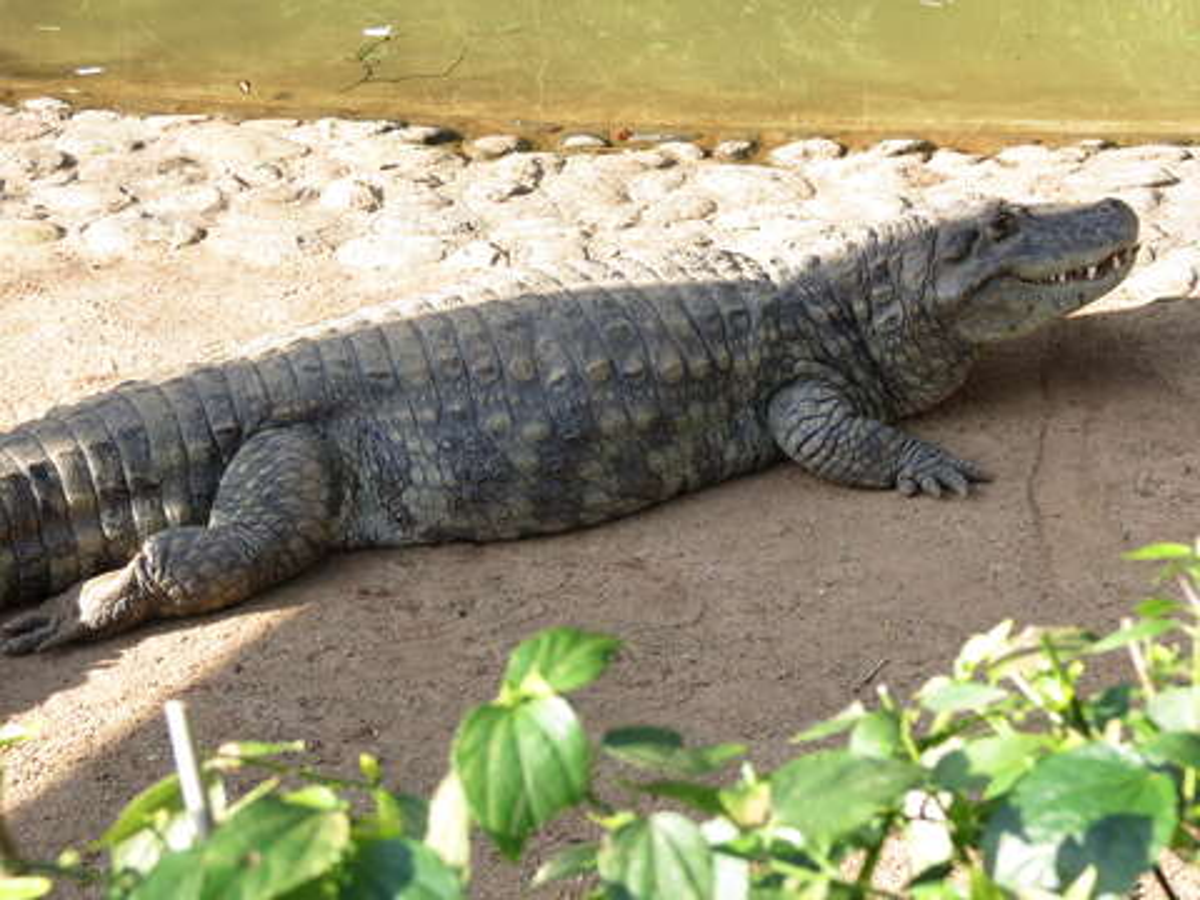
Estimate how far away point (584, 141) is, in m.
8.188
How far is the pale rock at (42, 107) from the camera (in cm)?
883.6
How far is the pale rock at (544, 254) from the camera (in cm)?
662.5
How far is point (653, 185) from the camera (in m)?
7.357
